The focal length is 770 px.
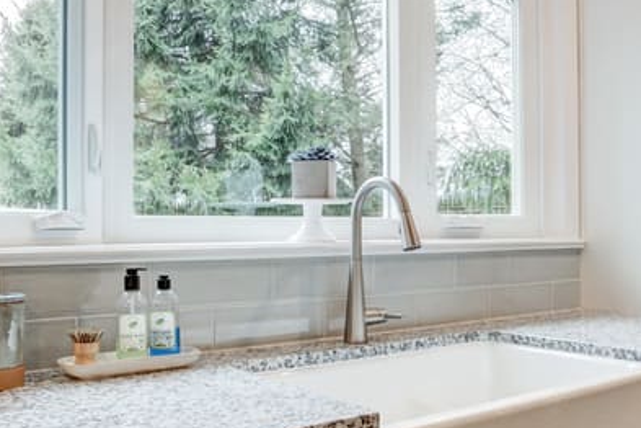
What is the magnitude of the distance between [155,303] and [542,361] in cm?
98

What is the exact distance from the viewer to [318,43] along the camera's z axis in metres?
2.23

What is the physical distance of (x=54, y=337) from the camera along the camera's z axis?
1.56 metres

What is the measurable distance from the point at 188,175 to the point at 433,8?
3.31ft

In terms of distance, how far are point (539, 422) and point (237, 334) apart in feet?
2.48

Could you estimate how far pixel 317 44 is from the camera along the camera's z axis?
222cm

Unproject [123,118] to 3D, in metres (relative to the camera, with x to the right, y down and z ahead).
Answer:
(-0.45, -0.22, 1.81)

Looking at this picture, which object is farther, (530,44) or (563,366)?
(530,44)

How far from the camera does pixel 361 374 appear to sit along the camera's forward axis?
181cm

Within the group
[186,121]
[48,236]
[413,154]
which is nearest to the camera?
[48,236]

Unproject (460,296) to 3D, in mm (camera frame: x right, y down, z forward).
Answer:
(421, 247, 2261)

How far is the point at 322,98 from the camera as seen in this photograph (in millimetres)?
2221

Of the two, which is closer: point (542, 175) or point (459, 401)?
point (459, 401)

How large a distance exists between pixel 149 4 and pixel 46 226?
62 centimetres

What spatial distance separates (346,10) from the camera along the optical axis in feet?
7.55

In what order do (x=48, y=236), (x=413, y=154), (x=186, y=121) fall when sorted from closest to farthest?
(x=48, y=236), (x=186, y=121), (x=413, y=154)

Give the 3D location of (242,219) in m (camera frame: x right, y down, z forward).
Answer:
(-0.20, 0.02, 2.02)

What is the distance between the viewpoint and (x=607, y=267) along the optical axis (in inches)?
98.7

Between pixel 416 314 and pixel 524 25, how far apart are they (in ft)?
3.61

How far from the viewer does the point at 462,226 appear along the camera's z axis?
94.6 inches

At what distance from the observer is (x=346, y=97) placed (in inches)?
89.8

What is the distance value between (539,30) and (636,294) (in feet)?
3.09

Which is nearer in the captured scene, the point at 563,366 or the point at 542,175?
the point at 563,366
